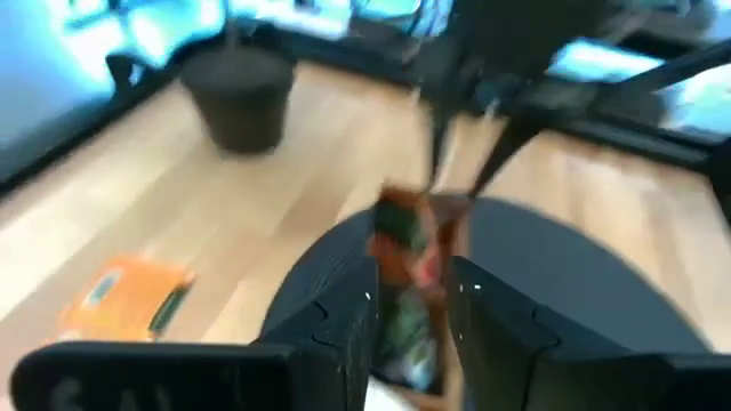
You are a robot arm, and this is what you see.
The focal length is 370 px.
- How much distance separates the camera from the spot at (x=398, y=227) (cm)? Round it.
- 28 cm, roughly.
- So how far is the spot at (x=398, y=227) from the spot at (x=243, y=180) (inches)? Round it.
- roughly 8 in
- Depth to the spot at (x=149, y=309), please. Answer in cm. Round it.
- It's 28 cm away.
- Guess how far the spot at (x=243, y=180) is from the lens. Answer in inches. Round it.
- The camera is 15 in from the spot at (x=243, y=180).
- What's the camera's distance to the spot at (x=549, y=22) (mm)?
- Roughly 163 mm from the viewpoint.
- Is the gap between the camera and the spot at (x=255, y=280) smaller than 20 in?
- Yes
